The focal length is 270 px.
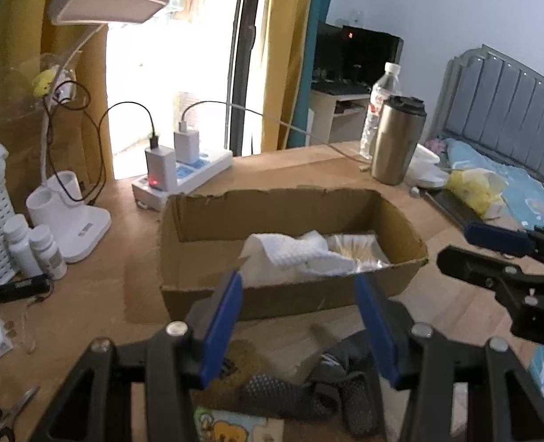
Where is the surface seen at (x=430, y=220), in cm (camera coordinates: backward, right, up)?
(-40.9, 27.1, -0.1)

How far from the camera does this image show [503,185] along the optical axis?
1.264 feet

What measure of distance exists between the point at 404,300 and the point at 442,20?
2250mm

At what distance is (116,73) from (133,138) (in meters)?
0.53

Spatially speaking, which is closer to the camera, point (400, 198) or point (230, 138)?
point (400, 198)

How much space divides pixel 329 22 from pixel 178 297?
2280 millimetres

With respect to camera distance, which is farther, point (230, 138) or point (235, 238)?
point (230, 138)

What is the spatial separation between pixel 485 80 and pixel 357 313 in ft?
7.39

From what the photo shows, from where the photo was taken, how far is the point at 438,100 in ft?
5.60

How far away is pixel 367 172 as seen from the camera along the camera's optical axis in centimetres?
52.8

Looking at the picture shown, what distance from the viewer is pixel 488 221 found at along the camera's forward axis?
1.363 feet

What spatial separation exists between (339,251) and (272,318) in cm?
10.4

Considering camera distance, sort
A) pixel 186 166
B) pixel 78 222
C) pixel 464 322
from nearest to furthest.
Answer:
pixel 464 322 < pixel 78 222 < pixel 186 166

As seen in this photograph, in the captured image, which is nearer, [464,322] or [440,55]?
[464,322]

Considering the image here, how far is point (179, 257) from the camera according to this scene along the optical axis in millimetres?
299

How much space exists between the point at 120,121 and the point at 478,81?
8.730 ft

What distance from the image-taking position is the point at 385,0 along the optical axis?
144.5 cm

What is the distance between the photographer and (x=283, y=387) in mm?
164

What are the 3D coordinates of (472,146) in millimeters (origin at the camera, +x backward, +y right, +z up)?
(-1671, 1593, 591)

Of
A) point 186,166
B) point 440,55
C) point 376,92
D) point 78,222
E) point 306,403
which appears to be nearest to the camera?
point 306,403

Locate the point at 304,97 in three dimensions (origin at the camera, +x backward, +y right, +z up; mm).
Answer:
(-1152, 142, 568)

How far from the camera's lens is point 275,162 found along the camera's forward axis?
0.53 m

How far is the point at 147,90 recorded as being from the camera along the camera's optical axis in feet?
4.78
